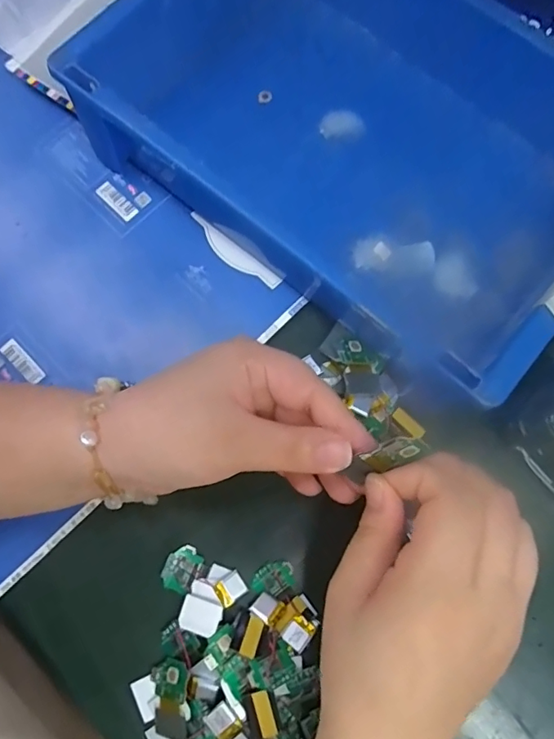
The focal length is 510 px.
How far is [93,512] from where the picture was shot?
29.8 cm

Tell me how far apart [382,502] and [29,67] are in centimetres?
37.1

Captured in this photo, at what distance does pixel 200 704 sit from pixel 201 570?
2.74 inches

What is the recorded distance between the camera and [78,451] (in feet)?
0.759

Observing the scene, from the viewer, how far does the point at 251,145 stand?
34.6 centimetres

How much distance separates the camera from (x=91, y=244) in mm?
347

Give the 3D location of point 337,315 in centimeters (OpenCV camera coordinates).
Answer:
(3.7, -3.0, 32.0)

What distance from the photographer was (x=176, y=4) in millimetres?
329

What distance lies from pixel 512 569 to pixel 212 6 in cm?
36.7

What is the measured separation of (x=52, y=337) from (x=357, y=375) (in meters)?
0.196

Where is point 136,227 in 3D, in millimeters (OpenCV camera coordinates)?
(-94, -90, 345)

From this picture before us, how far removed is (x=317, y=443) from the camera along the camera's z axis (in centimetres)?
22.2

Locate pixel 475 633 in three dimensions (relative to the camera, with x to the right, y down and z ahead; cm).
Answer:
(7.6, 10.3, 19.2)

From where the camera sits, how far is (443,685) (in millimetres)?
189

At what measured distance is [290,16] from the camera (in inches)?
14.87

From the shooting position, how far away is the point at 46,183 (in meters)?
0.352

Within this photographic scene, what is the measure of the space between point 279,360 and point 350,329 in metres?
0.091
